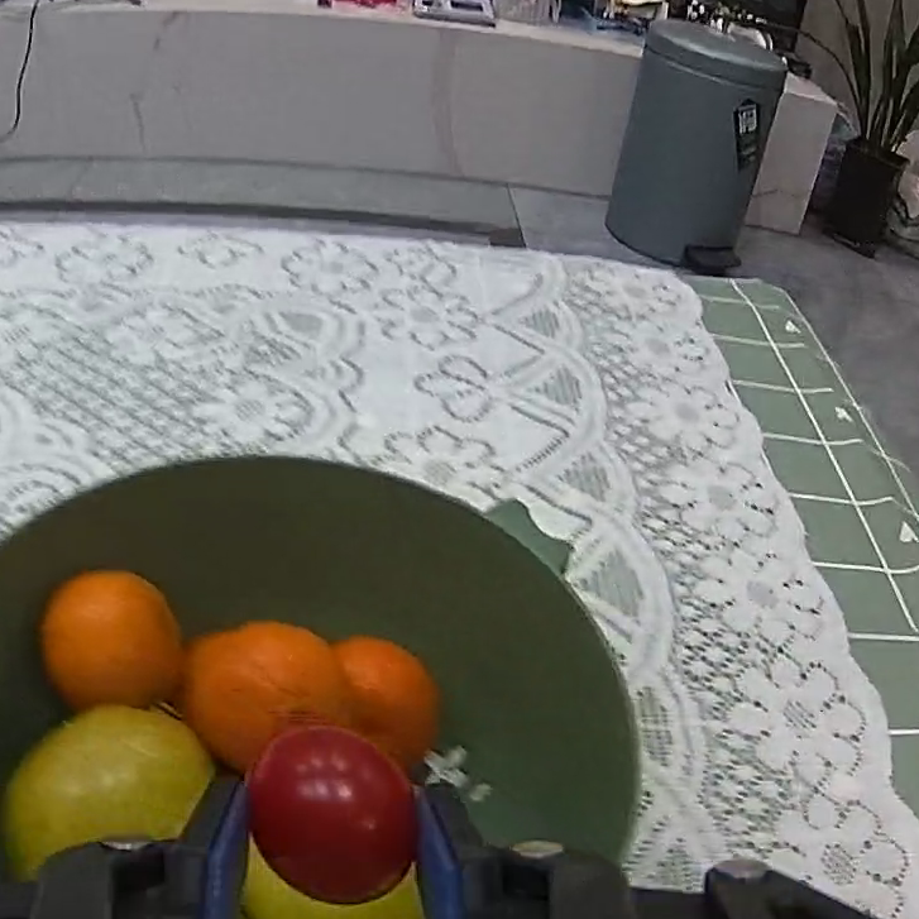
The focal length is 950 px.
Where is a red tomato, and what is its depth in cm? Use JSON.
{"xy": [331, 804], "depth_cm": 14.1}
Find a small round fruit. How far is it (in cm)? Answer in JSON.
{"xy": [106, 627], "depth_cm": 27.3}
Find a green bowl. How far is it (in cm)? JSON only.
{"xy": [310, 542], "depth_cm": 31.0}
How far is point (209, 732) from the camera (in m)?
0.26
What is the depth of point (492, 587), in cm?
29.2
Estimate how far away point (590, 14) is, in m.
1.55
